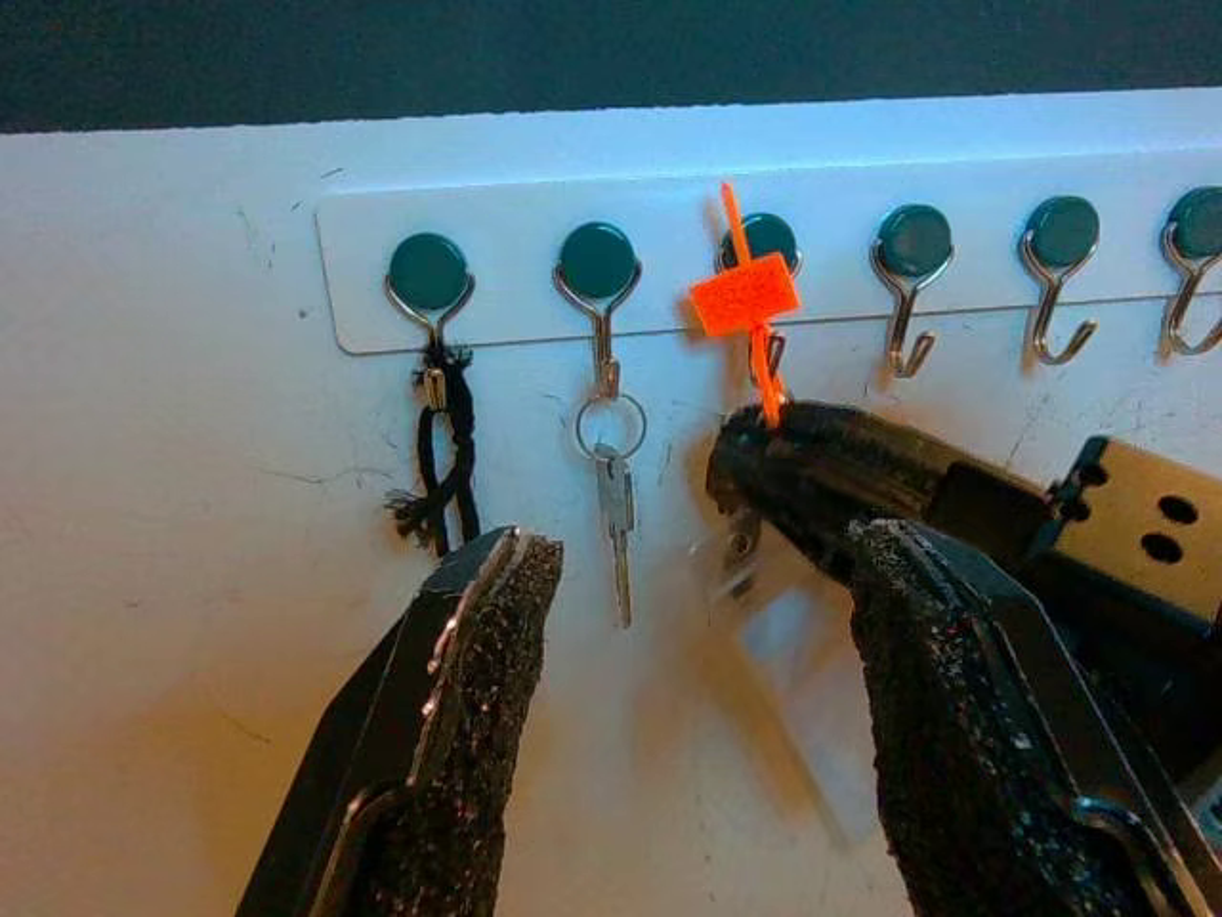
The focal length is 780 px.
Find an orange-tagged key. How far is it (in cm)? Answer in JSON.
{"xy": [736, 300], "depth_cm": 19.2}
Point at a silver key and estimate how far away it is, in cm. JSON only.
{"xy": [617, 501], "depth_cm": 20.7}
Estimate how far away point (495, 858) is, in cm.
8.4
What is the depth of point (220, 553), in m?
0.20
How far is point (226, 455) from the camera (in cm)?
19.7
